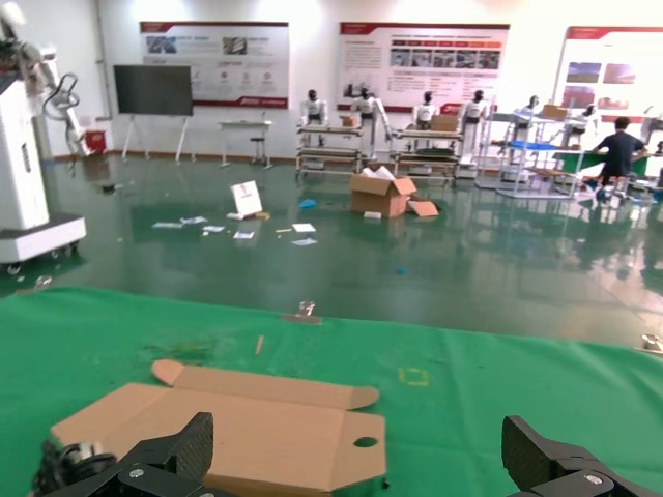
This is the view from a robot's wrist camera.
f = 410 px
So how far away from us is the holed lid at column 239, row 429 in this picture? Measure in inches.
17.1 inches
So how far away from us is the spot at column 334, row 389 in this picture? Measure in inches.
21.1 inches
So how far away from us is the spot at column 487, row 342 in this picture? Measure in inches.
26.4 inches
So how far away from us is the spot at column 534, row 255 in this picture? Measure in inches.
144.5 inches
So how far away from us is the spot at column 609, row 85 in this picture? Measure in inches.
228.9 inches
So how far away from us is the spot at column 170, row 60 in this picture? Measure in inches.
248.0 inches
